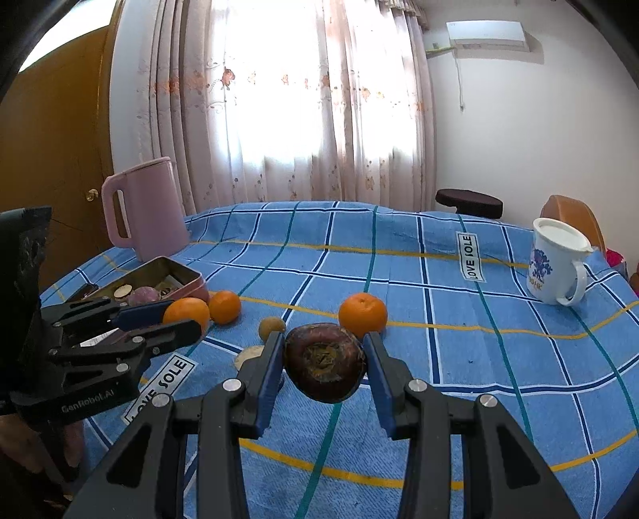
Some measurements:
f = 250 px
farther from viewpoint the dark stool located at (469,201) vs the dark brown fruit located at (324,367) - The dark stool
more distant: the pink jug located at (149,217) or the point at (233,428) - The pink jug located at (149,217)
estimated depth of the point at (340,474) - 4.5 inches
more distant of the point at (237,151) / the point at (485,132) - The point at (485,132)
